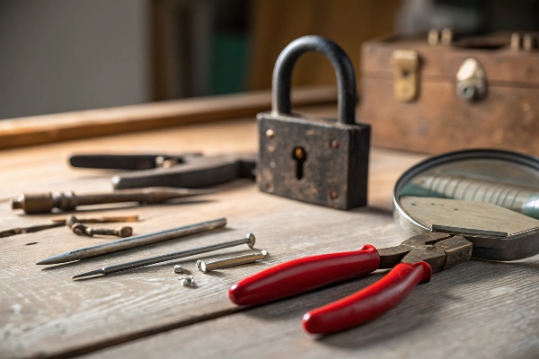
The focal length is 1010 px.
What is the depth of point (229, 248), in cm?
71.5
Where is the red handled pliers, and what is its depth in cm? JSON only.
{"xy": [350, 267], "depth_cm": 63.2}
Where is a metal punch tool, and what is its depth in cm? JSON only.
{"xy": [169, 257], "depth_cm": 67.7}
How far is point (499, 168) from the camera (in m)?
0.805
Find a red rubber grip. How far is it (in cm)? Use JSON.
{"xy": [304, 275], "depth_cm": 61.1}
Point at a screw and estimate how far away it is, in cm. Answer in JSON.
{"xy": [231, 261], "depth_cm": 67.2}
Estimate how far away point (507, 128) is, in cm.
100.3
